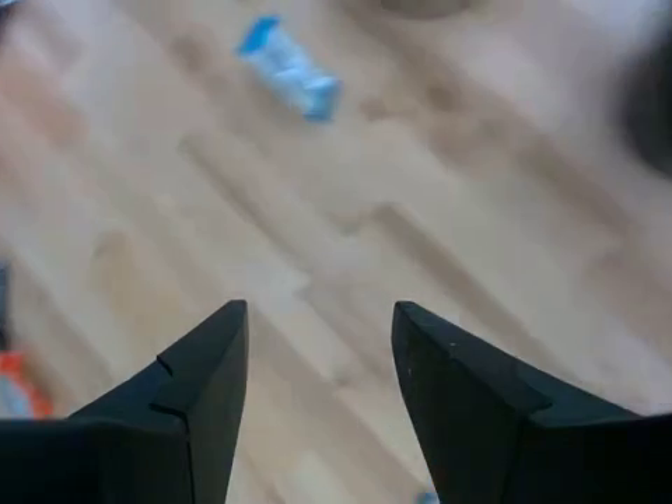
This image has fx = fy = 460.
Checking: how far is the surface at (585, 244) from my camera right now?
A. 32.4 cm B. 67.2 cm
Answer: A.
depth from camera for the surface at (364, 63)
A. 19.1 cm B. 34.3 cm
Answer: B.
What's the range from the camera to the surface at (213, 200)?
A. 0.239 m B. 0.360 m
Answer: B.
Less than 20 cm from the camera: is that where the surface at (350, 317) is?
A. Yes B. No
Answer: B.
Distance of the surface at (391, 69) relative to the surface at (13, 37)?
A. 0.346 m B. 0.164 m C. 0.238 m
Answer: A.
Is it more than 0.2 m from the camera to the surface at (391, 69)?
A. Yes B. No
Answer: A.
